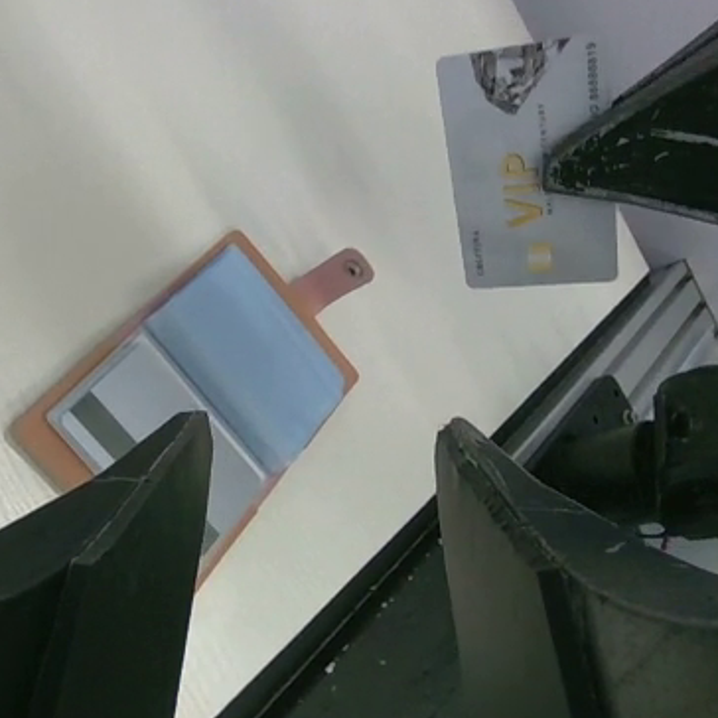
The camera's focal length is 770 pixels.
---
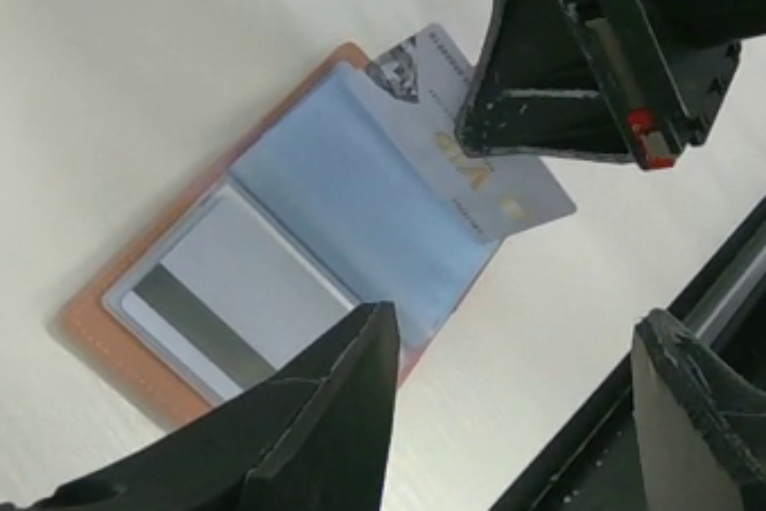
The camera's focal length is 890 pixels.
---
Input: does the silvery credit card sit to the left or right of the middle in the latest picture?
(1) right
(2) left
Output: (1) right
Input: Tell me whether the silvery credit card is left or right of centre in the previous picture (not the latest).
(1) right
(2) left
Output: (1) right
